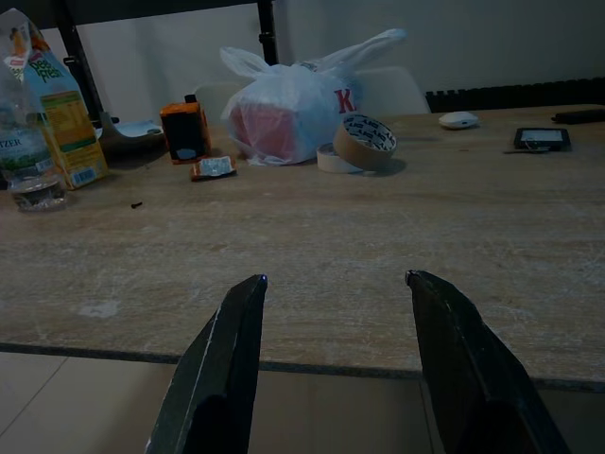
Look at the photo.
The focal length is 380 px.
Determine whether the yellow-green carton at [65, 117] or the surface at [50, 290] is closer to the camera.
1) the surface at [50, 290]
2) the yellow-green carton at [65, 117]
1) the surface at [50, 290]
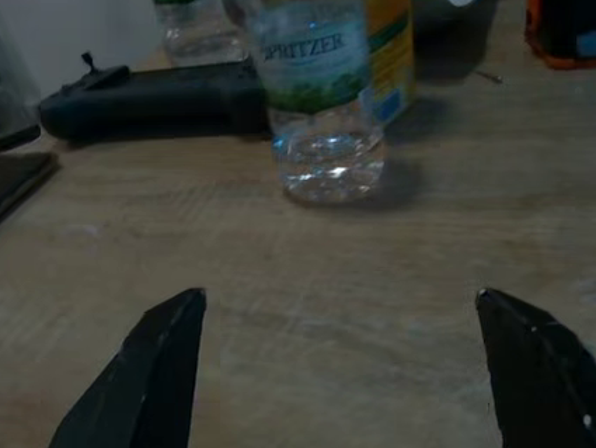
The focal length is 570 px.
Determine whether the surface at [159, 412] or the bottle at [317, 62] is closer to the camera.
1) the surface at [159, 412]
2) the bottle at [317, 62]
1) the surface at [159, 412]
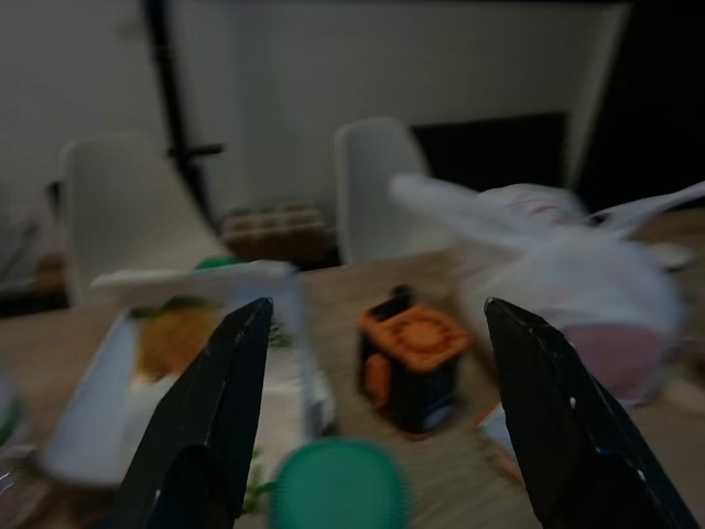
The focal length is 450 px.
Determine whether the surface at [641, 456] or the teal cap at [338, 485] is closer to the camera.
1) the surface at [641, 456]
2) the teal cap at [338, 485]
1) the surface at [641, 456]
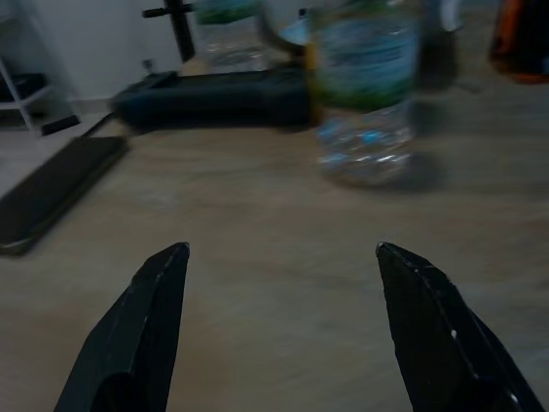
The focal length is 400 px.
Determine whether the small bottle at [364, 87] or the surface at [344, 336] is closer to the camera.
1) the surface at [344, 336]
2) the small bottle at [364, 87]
1) the surface at [344, 336]
